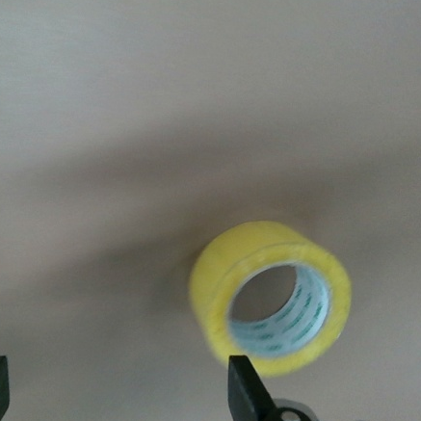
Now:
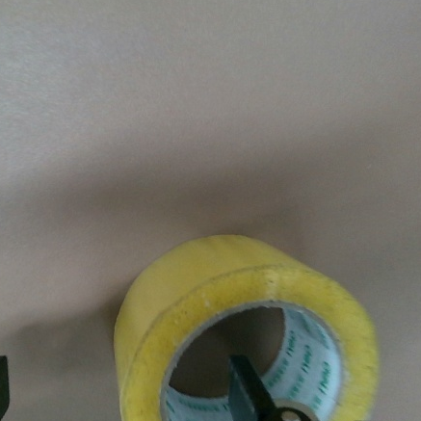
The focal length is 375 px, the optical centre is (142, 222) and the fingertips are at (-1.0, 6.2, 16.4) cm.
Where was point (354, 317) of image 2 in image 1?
[340, 276]
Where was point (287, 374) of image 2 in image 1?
[293, 311]
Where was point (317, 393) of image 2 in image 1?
[311, 321]
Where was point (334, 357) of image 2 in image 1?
[325, 300]
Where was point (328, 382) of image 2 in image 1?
[319, 315]
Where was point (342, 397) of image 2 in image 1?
[325, 323]
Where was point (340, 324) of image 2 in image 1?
[332, 280]
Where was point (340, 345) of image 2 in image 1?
[330, 292]
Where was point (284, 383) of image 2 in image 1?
[292, 316]
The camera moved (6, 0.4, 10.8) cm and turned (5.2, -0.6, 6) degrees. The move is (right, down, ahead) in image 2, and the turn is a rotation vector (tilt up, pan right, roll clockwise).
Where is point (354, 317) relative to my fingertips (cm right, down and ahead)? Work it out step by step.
In image 1: (340, 276)
Lens distortion: small, but the parallax is too slight for a reliable depth
Estimated depth ≈ 14.5 cm
Right of the camera = (x - centre x) × depth / focal length = (354 - 142) × 14.5 / 375 = 8.2 cm
Down from the camera = (y - centre y) × depth / focal length = (317 - 222) × 14.5 / 375 = 3.7 cm
Offset = (right, down, depth) - fingertips = (8.2, 3.7, 14.5) - (-1.0, 6.2, 16.4) = (9.2, -2.5, -1.9) cm
Between the fingers? no
